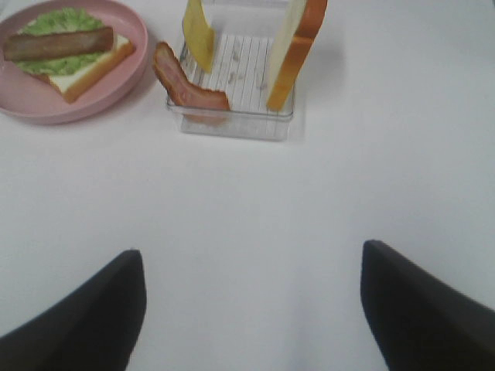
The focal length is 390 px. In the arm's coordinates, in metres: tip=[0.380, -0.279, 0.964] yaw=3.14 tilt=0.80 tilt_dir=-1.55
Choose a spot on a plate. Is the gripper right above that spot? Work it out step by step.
Plate: at (28, 98)
Where the gripper would land: (246, 321)
Offset right in the picture ≈ -0.252 m
Offset up in the picture ≈ 0.248 m
Picture right, in the arm's axes = (cos(yaw), sin(yaw)) = (cos(3.14), sin(3.14)) = (-1.000, 0.002)
Picture up, in the arm's axes = (-sin(yaw), cos(yaw)) = (-0.002, -1.000)
Move = offset right × picture right + offset up × picture up = -0.252 × (-1.000, 0.002) + 0.248 × (-0.002, -1.000) = (0.252, -0.249) m
Goal = tip + move = (0.380, -0.279) + (0.252, -0.249) = (0.632, -0.528) m
Distance to move = √(0.252² + (-0.249)²) = 0.354 m
Lined up (within 0.02 m)? 0.354 ≥ 0.02, so no
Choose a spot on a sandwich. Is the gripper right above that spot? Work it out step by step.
Sandwich: at (66, 48)
Where the gripper would land: (246, 321)
Offset right in the picture ≈ -0.211 m
Offset up in the picture ≈ 0.307 m
Picture right, in the arm's axes = (cos(yaw), sin(yaw)) = (cos(3.14), sin(3.14)) = (-1.000, 0.002)
Picture up, in the arm's axes = (-sin(yaw), cos(yaw)) = (-0.002, -1.000)
Move = offset right × picture right + offset up × picture up = -0.211 × (-1.000, 0.002) + 0.307 × (-0.002, -1.000) = (0.210, -0.307) m
Goal = tip + move = (0.380, -0.279) + (0.210, -0.307) = (0.590, -0.586) m
Distance to move = √(0.210² + (-0.307)²) = 0.372 m
Lined up (within 0.02 m)? 0.372 ≥ 0.02, so no
